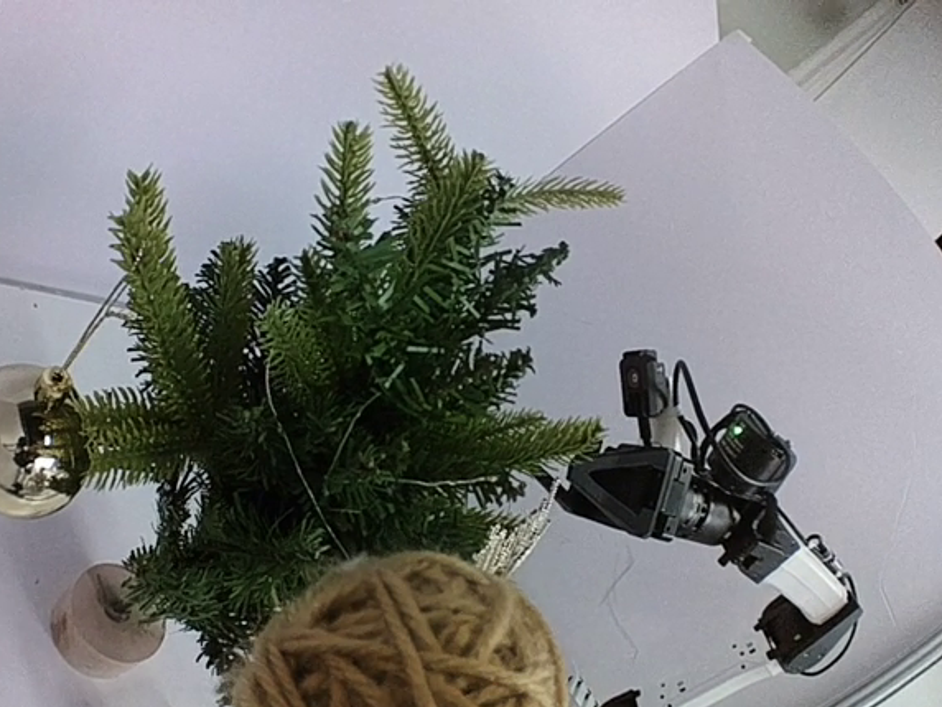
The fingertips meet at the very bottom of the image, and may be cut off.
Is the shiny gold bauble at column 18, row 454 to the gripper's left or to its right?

left

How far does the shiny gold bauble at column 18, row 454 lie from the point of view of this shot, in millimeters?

157

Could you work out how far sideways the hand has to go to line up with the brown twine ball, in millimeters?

left: 5

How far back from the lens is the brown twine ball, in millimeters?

56

